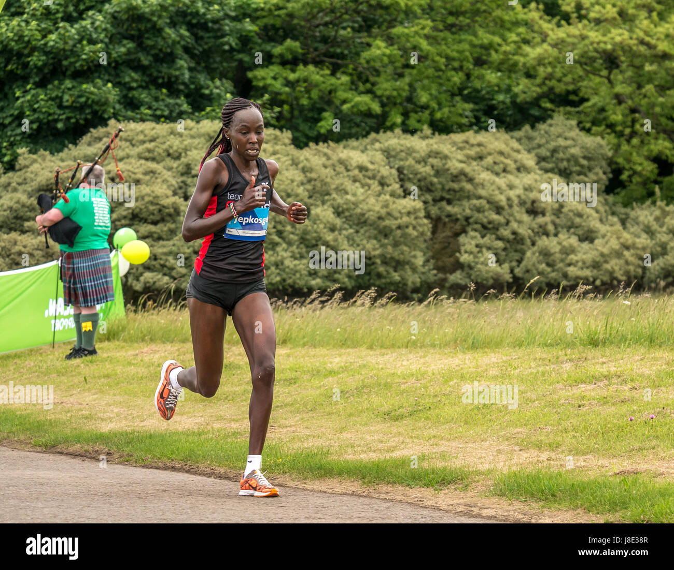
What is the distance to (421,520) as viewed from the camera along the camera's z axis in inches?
205

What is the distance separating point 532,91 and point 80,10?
14190 millimetres

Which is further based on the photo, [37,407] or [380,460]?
[37,407]

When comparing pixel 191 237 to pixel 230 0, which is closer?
pixel 191 237

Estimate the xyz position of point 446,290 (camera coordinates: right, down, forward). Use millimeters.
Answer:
(2926, 152, 24156)

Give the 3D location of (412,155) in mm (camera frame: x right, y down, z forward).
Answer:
(2015, -3476, 24188)

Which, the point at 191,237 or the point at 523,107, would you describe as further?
the point at 523,107

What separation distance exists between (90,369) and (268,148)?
11.4 metres

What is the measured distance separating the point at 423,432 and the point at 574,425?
4.31 ft

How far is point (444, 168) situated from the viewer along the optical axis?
79.7 ft

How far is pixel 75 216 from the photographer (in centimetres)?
1164

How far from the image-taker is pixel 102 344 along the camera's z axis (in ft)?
44.4

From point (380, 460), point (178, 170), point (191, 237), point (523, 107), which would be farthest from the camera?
point (523, 107)

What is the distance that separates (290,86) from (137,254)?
15.9 metres

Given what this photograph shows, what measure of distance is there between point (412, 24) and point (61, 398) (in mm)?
22733

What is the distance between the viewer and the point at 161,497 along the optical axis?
567 centimetres

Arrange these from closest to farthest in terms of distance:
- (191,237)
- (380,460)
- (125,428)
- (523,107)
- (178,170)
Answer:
(191,237), (380,460), (125,428), (178,170), (523,107)

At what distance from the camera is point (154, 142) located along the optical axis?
20703 millimetres

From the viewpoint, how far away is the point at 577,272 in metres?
24.1

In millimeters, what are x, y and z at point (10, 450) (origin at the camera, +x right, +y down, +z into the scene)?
(-2864, 1456, 7945)

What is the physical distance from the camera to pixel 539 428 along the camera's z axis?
7645mm

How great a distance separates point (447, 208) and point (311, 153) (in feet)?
13.1

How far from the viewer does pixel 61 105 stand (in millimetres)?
22562
